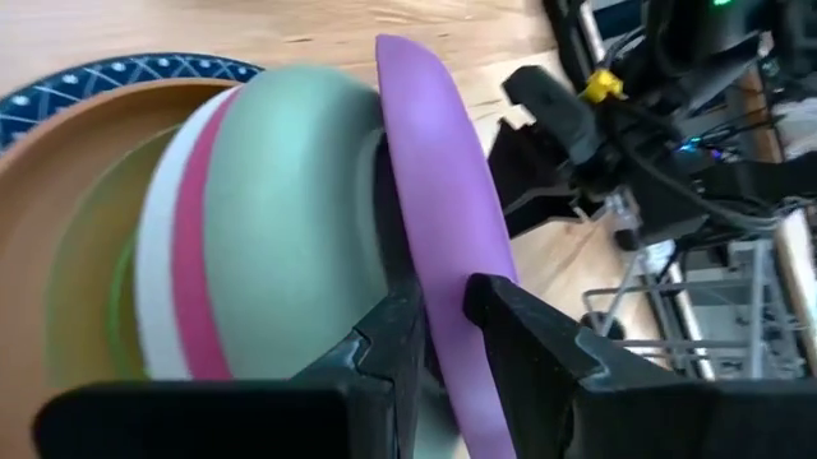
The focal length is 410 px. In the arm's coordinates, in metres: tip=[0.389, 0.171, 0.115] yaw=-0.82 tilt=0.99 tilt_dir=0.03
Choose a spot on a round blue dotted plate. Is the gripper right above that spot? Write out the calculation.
Round blue dotted plate: at (97, 77)
Where the gripper would land: (439, 296)
Offset right in the image: about -0.078 m
Offset up in the image: about 0.077 m
Image right, in the arm's axes = (cos(yaw), sin(yaw)) = (cos(-0.82), sin(-0.82)) = (0.682, -0.731)
Image up, in the arm's axes = (-sin(yaw), cos(yaw)) = (0.731, 0.682)
Move = offset right * image right + offset up * image up = -0.078 * (0.682, -0.731) + 0.077 * (0.731, 0.682) = (0.003, 0.110) m
Target = tip + move = (0.389, 0.171) + (0.003, 0.110) = (0.392, 0.281) m
Distance to move = sqrt(0.003^2 + 0.110^2) = 0.110 m
Lined up (within 0.02 m)? 0.110 >= 0.02, so no
